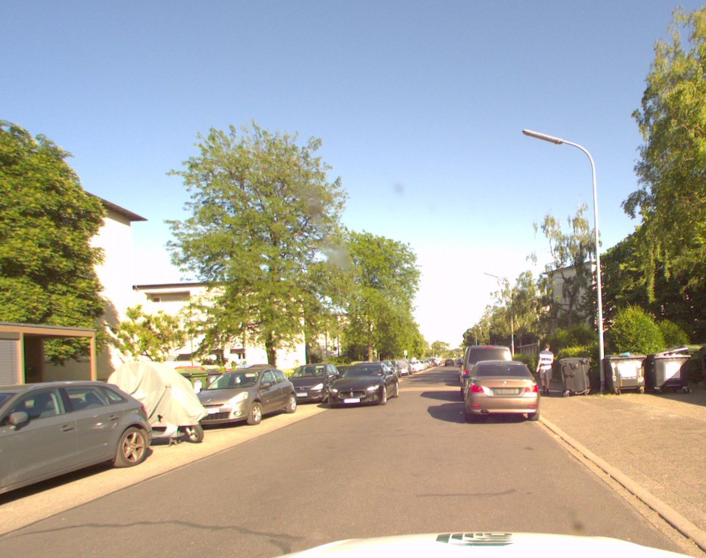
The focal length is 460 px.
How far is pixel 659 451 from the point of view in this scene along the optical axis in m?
5.72

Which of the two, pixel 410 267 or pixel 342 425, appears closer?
pixel 342 425

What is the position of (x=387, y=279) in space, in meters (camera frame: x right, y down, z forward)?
(5.76, 0.16, 72.75)

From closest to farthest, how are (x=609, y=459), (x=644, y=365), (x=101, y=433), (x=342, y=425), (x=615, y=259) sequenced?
(x=609, y=459) → (x=101, y=433) → (x=342, y=425) → (x=644, y=365) → (x=615, y=259)

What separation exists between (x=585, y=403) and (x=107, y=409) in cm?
1113

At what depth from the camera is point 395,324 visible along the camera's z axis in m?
70.0

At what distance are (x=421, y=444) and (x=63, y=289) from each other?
80.8 feet

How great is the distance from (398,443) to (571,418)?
453 cm

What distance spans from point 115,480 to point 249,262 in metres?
24.0

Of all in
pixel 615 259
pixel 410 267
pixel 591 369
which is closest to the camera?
pixel 591 369

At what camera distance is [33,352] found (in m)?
22.7

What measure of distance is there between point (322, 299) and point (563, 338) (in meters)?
20.0

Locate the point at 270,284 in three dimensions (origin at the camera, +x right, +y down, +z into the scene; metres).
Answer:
(-4.78, 0.46, 31.63)

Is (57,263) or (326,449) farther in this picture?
(57,263)

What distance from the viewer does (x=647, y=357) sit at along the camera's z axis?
13.1 m

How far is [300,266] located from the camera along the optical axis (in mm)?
35198

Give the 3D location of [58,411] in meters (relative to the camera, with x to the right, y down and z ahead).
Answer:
(-3.92, 1.87, 7.38)

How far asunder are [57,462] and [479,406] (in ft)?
23.3

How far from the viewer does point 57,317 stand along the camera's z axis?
2660 cm

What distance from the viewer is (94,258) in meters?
30.8

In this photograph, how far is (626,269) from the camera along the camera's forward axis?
4362 centimetres

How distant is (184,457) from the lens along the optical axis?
335 inches

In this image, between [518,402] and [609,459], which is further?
[518,402]
